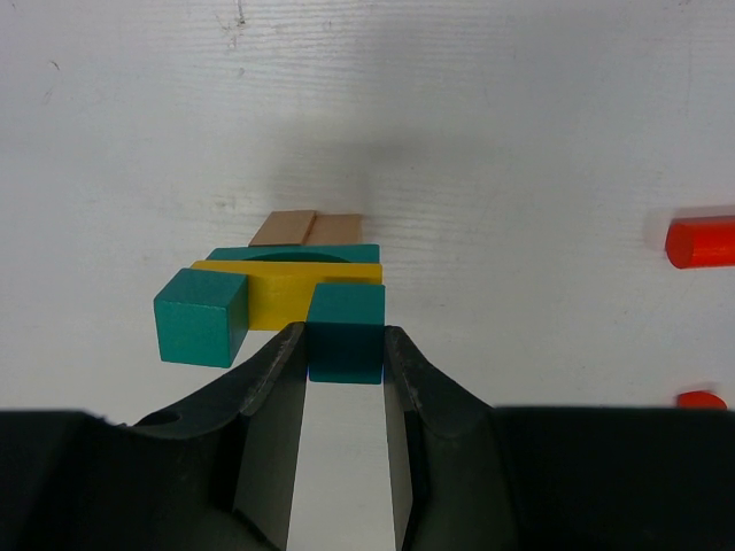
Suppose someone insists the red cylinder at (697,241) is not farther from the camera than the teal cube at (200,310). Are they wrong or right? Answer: wrong
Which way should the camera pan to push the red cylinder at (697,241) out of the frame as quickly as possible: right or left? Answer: left
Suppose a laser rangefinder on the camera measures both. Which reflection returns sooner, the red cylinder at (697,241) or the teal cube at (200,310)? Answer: the teal cube
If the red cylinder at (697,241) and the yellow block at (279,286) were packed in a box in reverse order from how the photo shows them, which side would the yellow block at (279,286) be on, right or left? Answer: right
